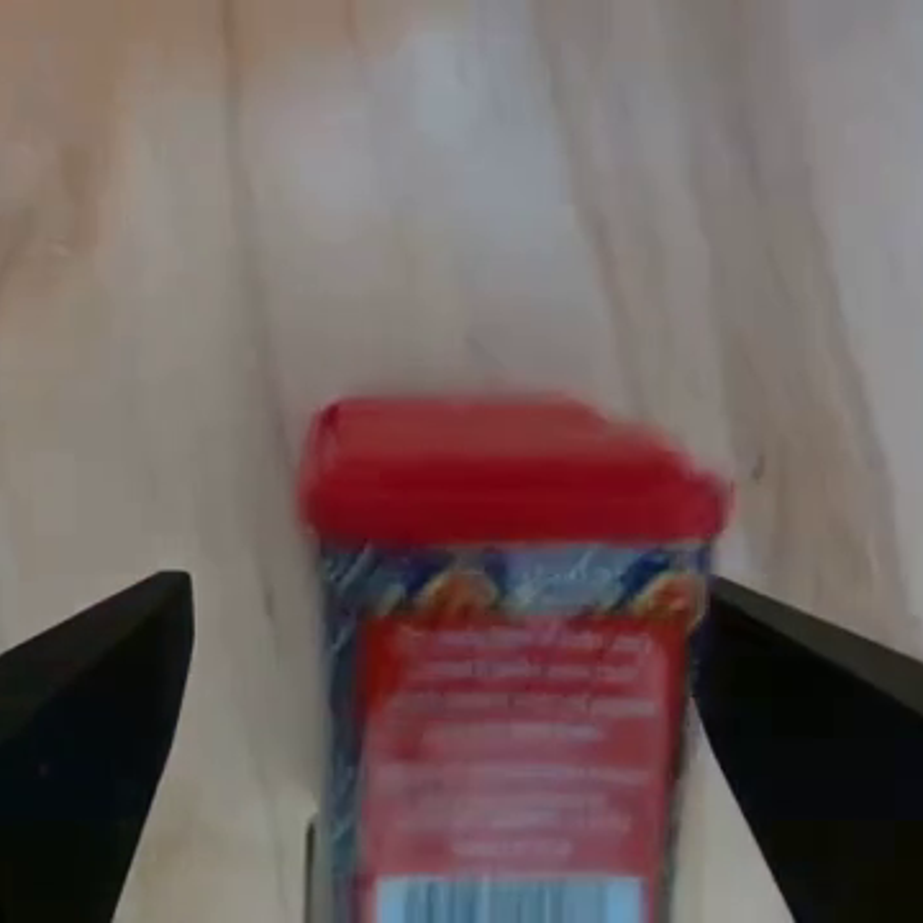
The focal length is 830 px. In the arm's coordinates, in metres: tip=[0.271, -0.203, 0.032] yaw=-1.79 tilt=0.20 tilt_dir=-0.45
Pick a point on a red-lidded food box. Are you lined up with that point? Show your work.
Red-lidded food box: at (508, 655)
Spot straight below the gripper: (444, 606)
Gap right in the picture ≈ 0.005 m
Gap up in the picture ≈ 0.002 m
Picture right, in the arm's axes = (cos(yaw), sin(yaw)) = (cos(-1.79), sin(-1.79)) = (-0.217, -0.976)
Picture up, in the arm's axes = (-sin(yaw), cos(yaw)) = (0.976, -0.217)
Move = gap right × picture right + gap up × picture up = 0.005 × (-0.217, -0.976) + 0.002 × (0.976, -0.217) = (0.001, -0.005) m
Goal = tip + move = (0.271, -0.203) + (0.001, -0.005) = (0.272, -0.208) m
Distance to move = √(0.001² + (-0.005)²) = 0.005 m
Lined up (within 0.02 m)? 0.005 < 0.02, so yes
